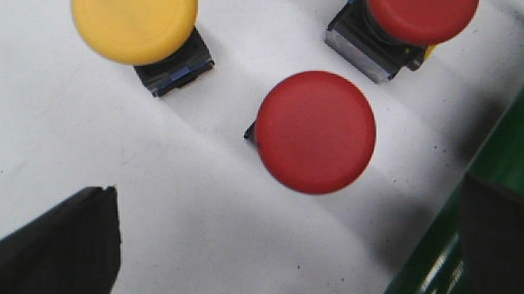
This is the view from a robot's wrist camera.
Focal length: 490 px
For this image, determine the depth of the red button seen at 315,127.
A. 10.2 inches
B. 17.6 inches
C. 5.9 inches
C. 5.9 inches
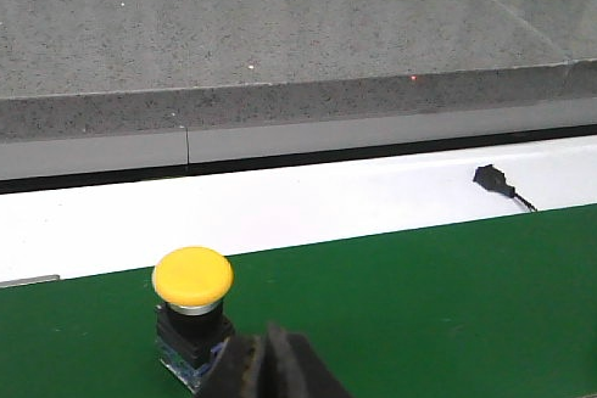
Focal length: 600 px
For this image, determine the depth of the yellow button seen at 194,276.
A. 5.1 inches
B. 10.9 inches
B. 10.9 inches
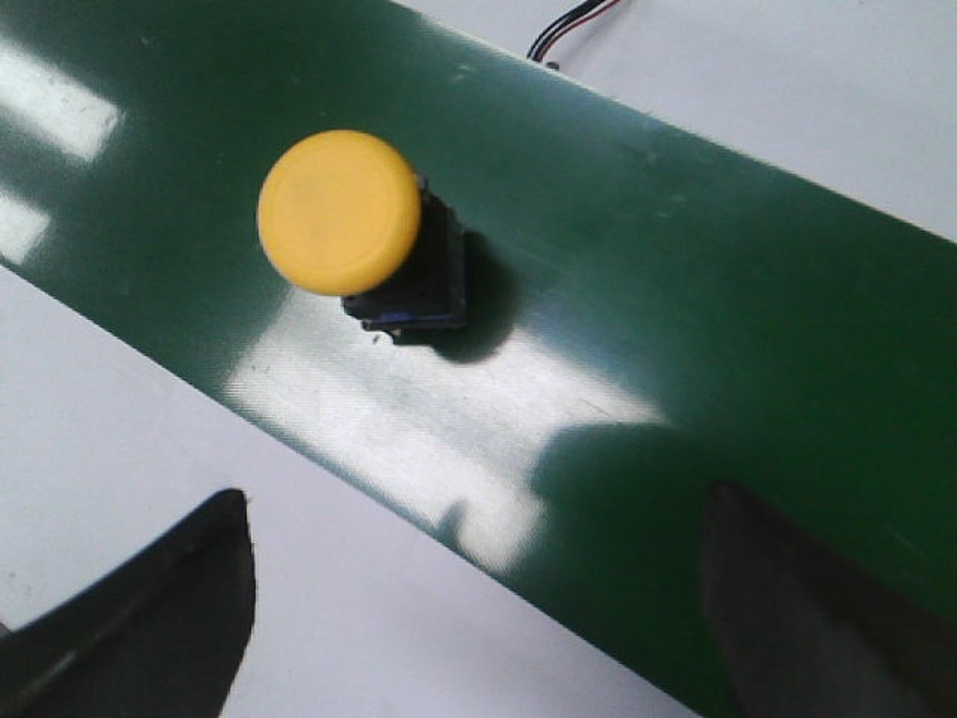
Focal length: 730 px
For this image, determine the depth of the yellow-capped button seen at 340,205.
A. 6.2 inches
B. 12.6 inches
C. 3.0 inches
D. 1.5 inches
A. 6.2 inches
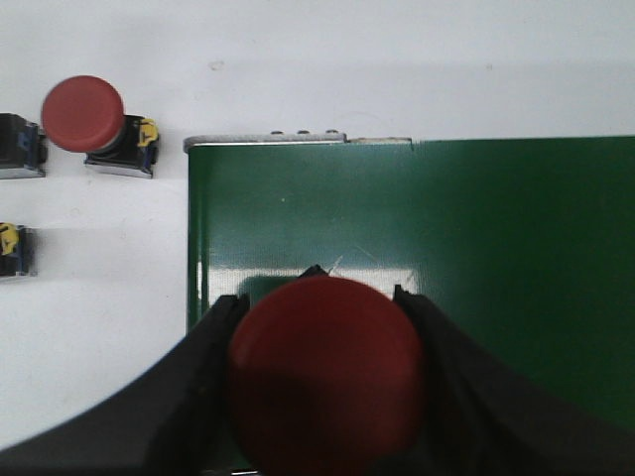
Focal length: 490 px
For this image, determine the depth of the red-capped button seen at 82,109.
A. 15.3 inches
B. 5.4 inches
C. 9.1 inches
C. 9.1 inches
